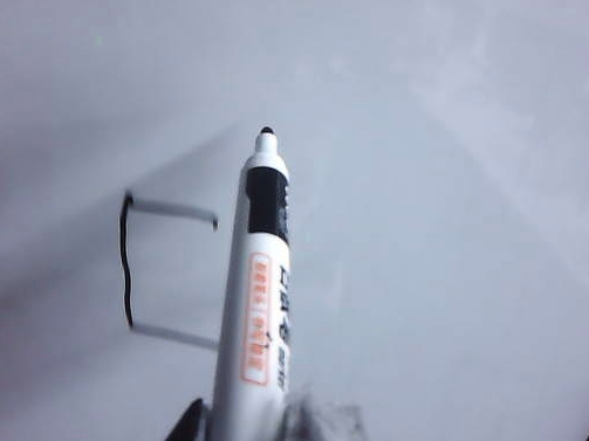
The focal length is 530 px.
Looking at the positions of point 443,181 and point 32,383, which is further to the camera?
point 32,383

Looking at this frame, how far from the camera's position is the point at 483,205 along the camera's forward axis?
0.237 m

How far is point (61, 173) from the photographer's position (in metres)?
0.241

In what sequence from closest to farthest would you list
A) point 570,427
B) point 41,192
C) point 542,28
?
point 542,28, point 41,192, point 570,427

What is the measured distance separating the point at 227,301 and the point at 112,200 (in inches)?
6.08

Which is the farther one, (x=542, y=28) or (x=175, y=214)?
(x=175, y=214)

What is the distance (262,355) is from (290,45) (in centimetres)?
15.0

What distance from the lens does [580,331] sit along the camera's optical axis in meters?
0.263

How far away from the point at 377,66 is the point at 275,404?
0.159 meters

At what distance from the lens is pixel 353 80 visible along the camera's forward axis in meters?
0.218

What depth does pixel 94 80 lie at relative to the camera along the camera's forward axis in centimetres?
22.3

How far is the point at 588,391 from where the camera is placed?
278 mm

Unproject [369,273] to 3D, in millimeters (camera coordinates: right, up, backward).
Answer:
(36, -25, -255)

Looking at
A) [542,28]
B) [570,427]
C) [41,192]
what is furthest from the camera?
[570,427]

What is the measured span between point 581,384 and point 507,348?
4.6 cm

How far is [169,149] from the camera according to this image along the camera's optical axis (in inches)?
9.20

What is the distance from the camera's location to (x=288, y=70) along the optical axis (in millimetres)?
217

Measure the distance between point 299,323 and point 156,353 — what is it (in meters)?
0.079

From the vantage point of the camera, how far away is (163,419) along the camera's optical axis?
1.004 feet

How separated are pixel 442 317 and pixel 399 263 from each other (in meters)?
0.038

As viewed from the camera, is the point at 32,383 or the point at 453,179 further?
the point at 32,383

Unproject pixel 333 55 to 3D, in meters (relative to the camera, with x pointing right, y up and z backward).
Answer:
(0.016, 0.067, -0.214)

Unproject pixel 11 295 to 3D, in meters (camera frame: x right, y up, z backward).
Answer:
(-0.142, -0.037, -0.272)
